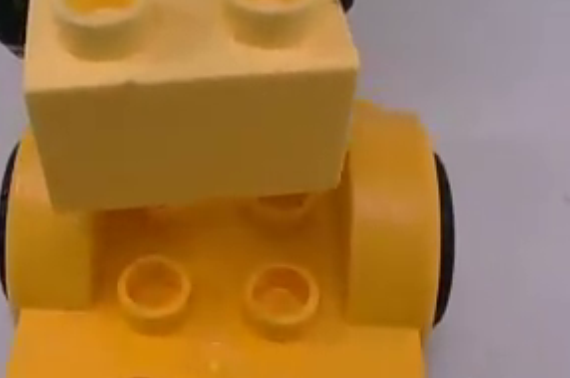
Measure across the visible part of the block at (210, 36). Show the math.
Physical size ~ 3.3 cm
Edges: (27, 50), (347, 27)
Size in the image = sqrt((347 - 27)**2 + (50 - 27)**2) = 321 px
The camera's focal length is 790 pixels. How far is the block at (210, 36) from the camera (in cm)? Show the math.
Depth = focal length * physical size / size in the image = 790 * 3.3 / 321 = 8.1 cm
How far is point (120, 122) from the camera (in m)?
0.080
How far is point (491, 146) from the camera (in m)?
0.146
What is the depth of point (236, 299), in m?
0.103
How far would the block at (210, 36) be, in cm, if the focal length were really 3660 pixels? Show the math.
Depth = focal length * physical size / size in the image = 3660 * 3.3 / 321 = 37.6 cm
